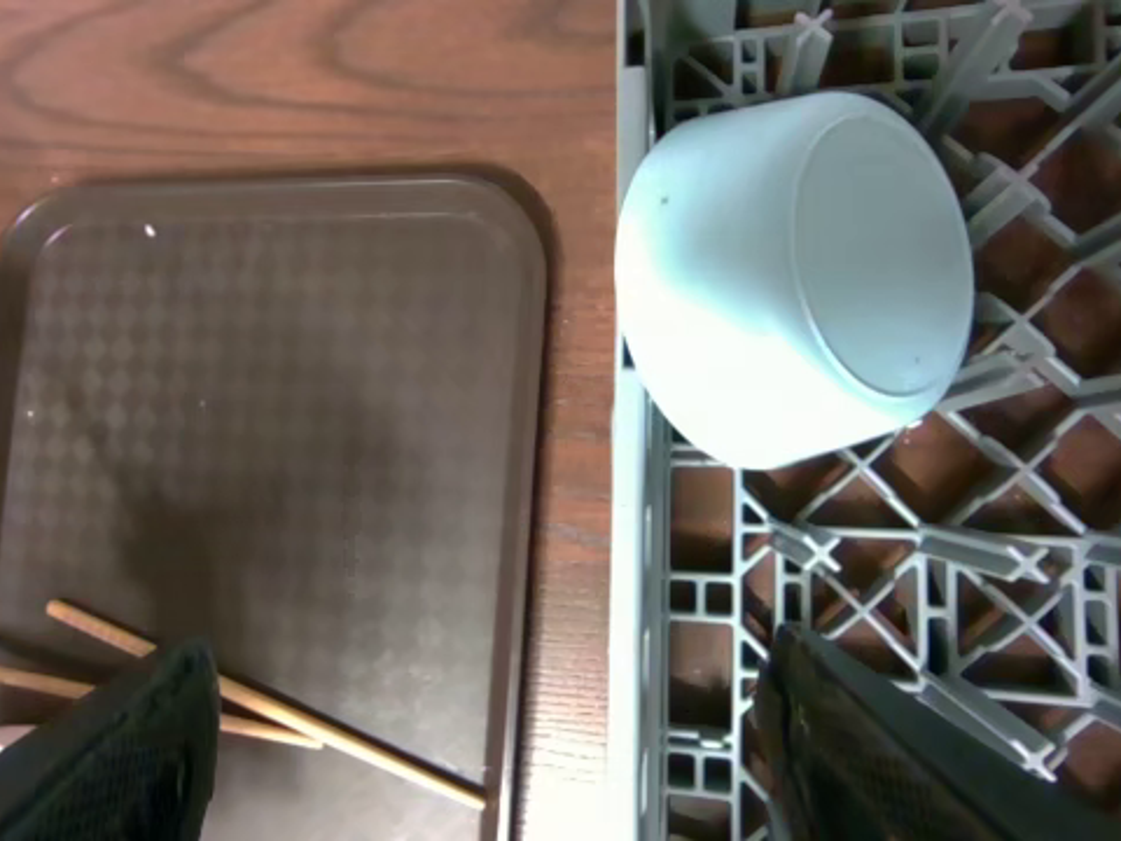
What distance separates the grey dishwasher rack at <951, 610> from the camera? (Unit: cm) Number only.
27.2

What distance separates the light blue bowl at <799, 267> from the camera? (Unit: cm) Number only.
19.9

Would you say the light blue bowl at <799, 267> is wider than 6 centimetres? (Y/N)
Y

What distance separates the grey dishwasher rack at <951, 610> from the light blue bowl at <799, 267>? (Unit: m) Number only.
0.158

